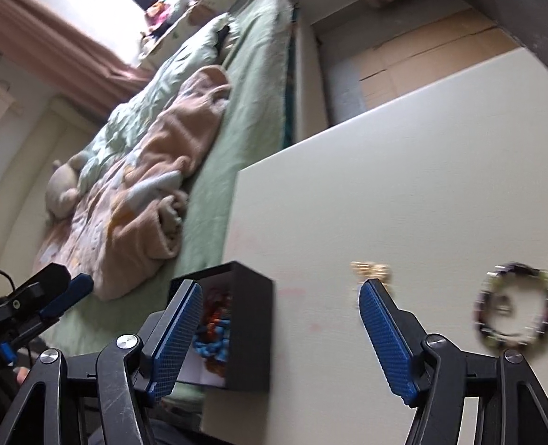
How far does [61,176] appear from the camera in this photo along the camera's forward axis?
1.292 m

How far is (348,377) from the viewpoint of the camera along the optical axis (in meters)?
0.195

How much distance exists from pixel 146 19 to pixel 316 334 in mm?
2806

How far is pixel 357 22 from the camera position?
1287mm

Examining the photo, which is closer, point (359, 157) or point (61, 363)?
point (61, 363)

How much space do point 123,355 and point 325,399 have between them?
0.602 feet

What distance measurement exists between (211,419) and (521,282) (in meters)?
0.308

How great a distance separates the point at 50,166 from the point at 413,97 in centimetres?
242.7

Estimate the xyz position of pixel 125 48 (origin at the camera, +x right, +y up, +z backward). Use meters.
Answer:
(-1.152, 1.317, -1.698)

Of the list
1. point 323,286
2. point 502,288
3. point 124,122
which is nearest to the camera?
point 502,288

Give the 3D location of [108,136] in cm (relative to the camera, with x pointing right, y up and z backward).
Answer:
(-87.8, 44.7, -129.3)

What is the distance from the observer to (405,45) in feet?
3.203

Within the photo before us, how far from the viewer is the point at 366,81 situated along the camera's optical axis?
1.034m

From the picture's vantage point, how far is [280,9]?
38.28 inches

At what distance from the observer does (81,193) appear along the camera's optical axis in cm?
123.2

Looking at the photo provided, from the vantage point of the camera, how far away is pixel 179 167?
1.650ft

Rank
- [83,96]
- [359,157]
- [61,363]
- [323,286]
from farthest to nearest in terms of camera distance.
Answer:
[83,96], [359,157], [323,286], [61,363]

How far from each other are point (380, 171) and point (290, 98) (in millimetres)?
580

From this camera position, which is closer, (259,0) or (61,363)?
(61,363)

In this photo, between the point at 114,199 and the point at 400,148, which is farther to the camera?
the point at 114,199

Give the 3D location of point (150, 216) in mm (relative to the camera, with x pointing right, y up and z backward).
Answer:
(-194, 8, -424)

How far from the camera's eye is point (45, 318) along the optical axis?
0.184 metres

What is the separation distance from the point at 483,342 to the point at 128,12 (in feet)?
9.355
